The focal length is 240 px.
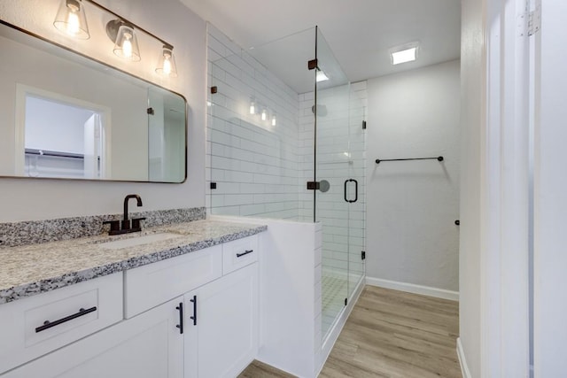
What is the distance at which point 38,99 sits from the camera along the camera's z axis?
1079 millimetres

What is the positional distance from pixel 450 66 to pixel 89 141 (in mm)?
3151

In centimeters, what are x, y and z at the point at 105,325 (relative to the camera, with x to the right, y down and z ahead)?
(-60, 46, 80)

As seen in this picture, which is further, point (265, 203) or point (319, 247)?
point (265, 203)

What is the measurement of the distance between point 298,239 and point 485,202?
3.06ft

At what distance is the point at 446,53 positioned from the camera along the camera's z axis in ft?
7.55

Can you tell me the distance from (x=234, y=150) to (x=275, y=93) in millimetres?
953

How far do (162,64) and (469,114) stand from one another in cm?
190

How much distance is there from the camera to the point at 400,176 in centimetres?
269

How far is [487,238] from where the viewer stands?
0.96 meters

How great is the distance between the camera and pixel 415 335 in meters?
1.87

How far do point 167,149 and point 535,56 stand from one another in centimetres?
184

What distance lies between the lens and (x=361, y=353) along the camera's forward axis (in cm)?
168

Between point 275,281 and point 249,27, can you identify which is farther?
point 249,27

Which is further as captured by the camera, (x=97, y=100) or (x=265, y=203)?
(x=265, y=203)

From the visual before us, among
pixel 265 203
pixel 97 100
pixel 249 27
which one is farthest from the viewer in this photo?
pixel 265 203

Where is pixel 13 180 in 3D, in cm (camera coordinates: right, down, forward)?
(-116, -4, 102)

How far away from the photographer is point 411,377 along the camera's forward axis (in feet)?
4.81

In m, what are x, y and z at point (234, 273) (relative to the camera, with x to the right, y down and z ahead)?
(-0.28, 0.48, 1.35)

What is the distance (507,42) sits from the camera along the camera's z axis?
883 millimetres

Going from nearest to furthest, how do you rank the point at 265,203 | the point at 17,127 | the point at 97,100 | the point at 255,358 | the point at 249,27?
the point at 17,127, the point at 97,100, the point at 255,358, the point at 249,27, the point at 265,203

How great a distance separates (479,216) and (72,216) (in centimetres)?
195

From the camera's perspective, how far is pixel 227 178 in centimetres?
210
